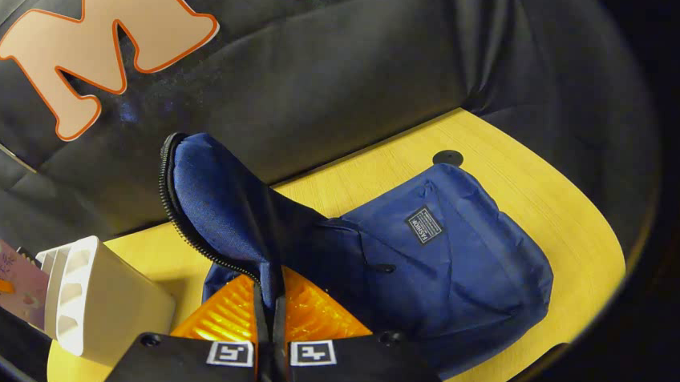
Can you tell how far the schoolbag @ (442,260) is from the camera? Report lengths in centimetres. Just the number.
25.5
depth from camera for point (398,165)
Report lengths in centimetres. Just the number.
40.0
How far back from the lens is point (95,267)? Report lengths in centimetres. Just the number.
18.5
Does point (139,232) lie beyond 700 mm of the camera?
No
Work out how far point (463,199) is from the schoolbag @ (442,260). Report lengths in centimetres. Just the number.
8.7
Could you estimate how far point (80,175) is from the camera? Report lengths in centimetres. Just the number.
28.3
